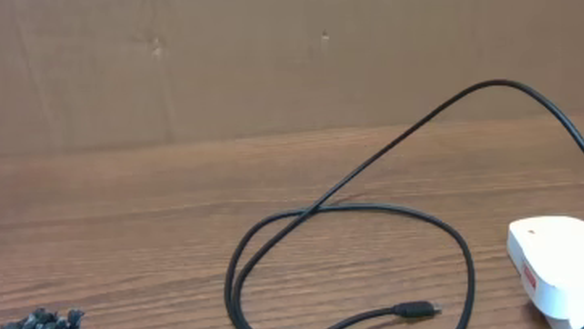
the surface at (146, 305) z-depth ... 39.3cm.
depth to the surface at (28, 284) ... 43.3cm.
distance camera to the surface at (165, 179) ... 56.7cm.
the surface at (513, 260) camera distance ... 37.1cm.
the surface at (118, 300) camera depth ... 40.0cm.
